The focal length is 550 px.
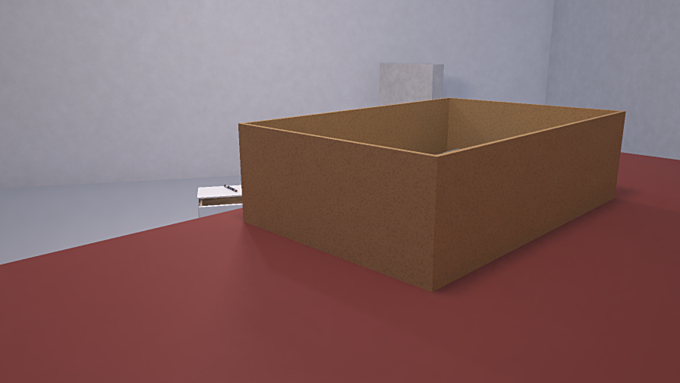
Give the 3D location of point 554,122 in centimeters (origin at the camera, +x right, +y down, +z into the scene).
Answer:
(44.2, -14.1, 114.1)

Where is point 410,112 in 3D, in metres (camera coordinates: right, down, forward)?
(0.154, -0.173, 1.218)

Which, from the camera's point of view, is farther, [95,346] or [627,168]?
[627,168]

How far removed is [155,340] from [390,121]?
73.5 cm

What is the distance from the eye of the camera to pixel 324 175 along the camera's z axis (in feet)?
2.580

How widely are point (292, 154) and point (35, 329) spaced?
0.401 meters

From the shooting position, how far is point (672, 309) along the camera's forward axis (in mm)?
636

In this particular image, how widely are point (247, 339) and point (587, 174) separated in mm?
681

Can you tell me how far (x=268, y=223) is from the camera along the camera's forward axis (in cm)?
90.7

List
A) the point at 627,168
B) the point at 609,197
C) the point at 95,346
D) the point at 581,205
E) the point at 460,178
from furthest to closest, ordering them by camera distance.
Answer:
the point at 627,168 > the point at 609,197 > the point at 581,205 > the point at 460,178 > the point at 95,346

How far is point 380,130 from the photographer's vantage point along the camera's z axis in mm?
1159

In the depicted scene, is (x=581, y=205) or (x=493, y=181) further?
(x=581, y=205)

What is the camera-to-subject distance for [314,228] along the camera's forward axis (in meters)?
0.824

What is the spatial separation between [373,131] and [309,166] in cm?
36.8

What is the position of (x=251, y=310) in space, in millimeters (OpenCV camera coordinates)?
(-102, 137, 640)

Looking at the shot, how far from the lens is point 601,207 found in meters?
1.026

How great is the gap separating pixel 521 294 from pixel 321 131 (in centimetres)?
50.5

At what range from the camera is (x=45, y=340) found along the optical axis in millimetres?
577

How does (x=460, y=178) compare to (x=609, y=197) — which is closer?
(x=460, y=178)

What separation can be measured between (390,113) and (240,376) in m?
0.765

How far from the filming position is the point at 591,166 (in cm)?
97.6

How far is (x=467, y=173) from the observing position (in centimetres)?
69.2

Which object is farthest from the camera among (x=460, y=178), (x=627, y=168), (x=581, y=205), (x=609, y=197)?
(x=627, y=168)
